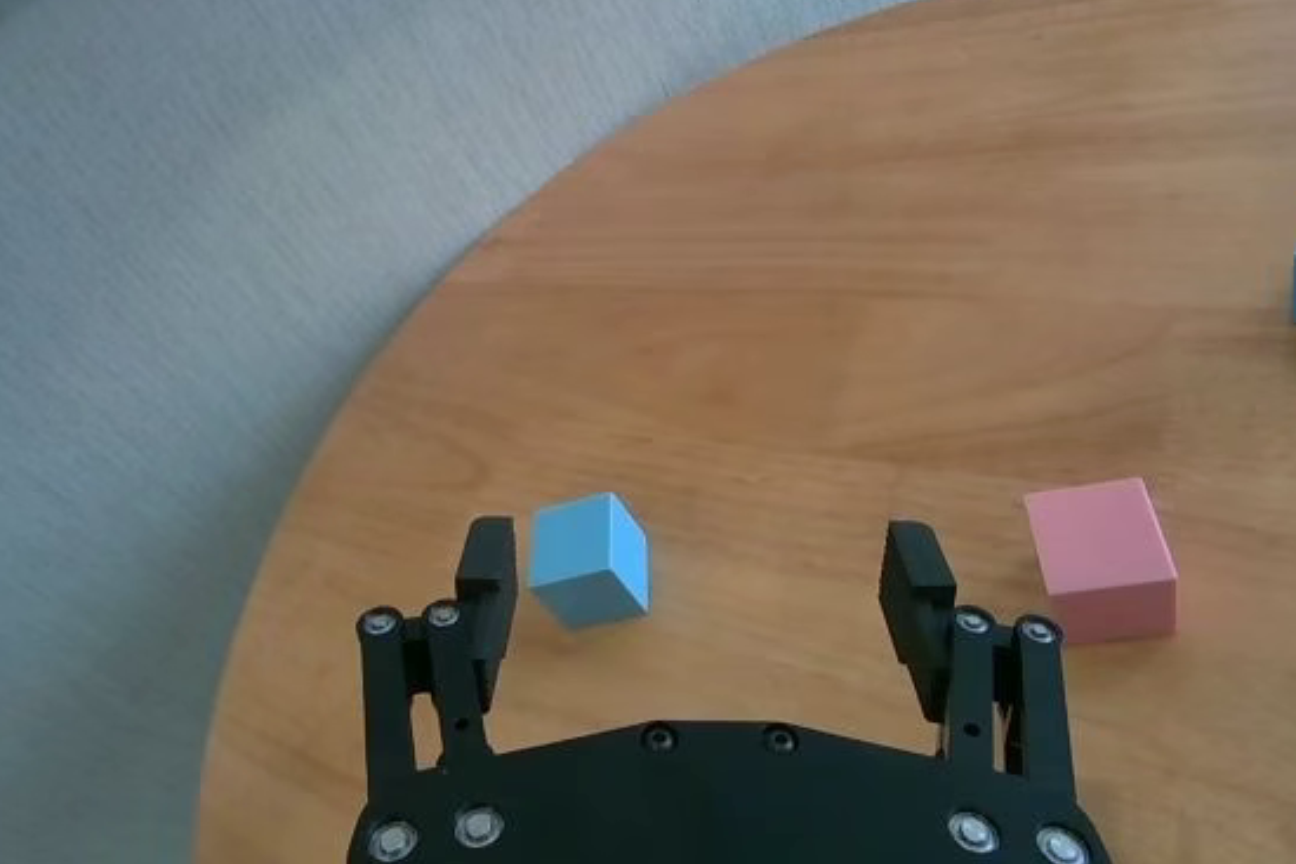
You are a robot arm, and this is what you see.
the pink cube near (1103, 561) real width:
31 mm.
